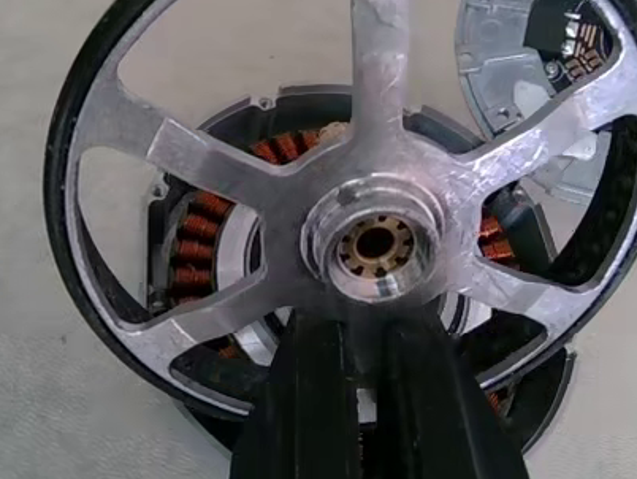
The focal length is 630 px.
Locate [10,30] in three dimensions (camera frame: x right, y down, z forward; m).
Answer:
(-0.087, -0.059, 0.167)

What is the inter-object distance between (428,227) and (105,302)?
44 mm

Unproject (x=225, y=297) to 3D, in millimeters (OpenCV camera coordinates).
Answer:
(-13, 8, 87)

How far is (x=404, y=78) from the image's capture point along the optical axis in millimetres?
75

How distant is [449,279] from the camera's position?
8.7 cm

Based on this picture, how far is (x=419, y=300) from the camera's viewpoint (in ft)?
0.288

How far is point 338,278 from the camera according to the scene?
8.4 centimetres

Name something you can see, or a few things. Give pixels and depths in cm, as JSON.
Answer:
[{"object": "spoked rotor", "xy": [362, 126], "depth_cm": 7.7}]

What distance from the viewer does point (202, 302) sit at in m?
0.088

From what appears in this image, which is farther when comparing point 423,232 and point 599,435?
point 599,435

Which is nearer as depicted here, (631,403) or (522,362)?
(522,362)

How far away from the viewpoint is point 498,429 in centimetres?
6.9

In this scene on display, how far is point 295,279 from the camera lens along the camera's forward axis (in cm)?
8.6

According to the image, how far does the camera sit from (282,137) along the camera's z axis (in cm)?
14.0

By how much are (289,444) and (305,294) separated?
0.026 m

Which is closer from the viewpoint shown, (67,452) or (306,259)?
(306,259)

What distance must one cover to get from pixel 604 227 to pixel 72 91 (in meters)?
0.076

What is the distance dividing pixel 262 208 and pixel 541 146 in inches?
1.46
